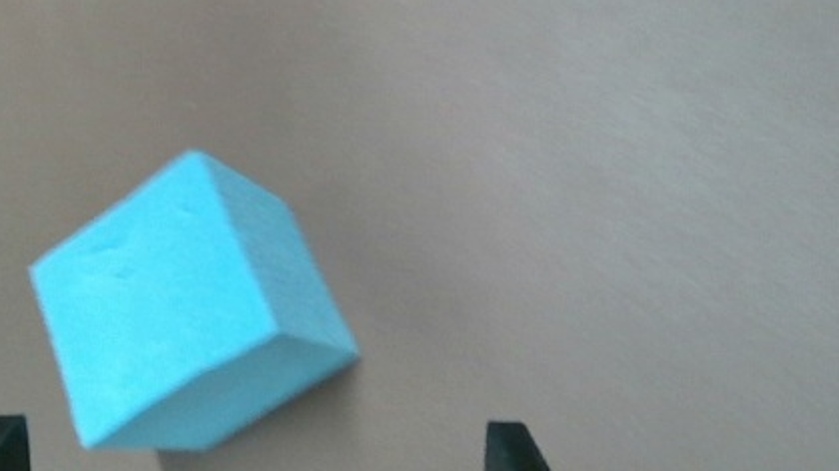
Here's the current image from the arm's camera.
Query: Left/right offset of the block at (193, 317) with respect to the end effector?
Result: My estimate is 2.1cm left.
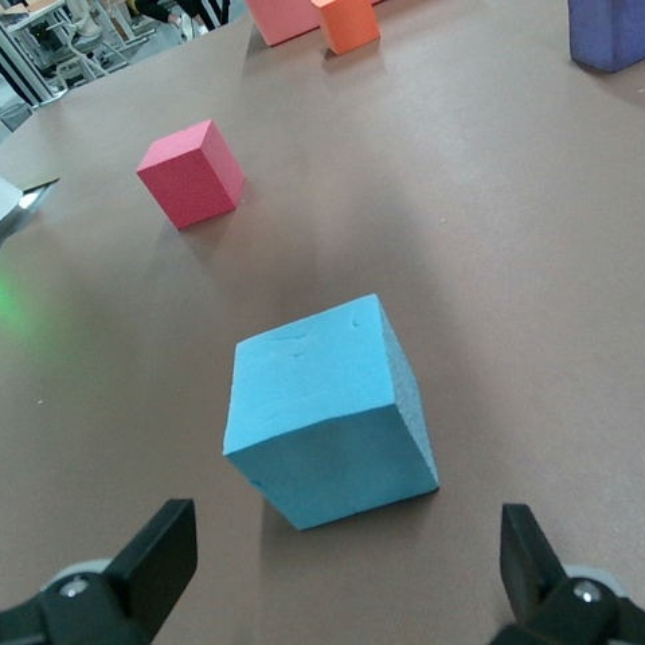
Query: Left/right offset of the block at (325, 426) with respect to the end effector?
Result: My estimate is 1.0cm left.
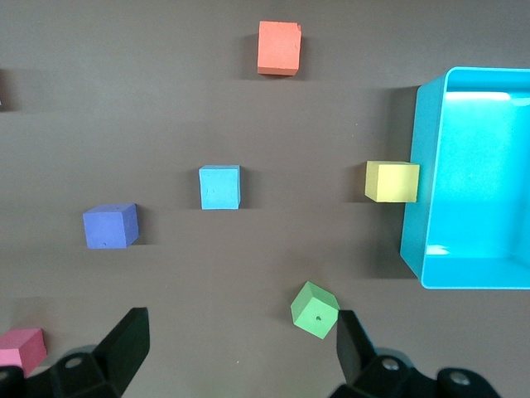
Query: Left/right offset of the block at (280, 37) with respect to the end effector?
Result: My estimate is 3.2cm right.
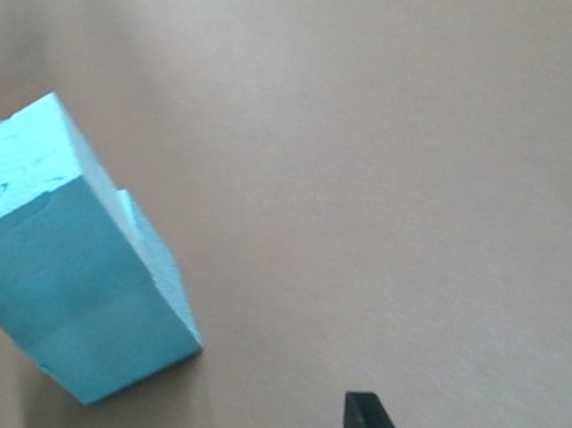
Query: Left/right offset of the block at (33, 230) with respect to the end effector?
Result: My estimate is 4.9cm left.
